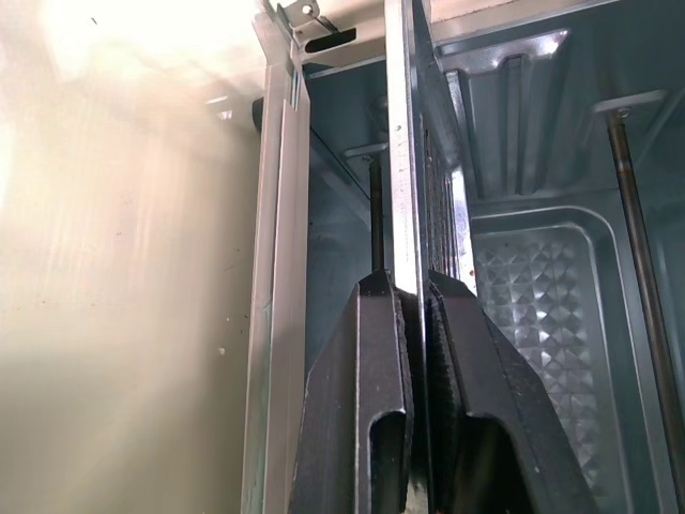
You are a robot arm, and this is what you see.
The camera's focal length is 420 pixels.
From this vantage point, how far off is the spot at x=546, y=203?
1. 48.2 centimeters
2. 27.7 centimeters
2.
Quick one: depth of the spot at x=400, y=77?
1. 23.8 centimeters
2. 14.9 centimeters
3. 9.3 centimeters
3.
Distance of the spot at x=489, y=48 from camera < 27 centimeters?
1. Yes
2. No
1.
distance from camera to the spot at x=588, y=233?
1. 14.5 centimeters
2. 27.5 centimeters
2.
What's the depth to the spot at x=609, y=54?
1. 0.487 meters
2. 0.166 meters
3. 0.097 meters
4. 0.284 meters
2.
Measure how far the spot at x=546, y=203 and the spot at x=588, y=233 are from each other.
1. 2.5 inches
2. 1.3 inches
2.
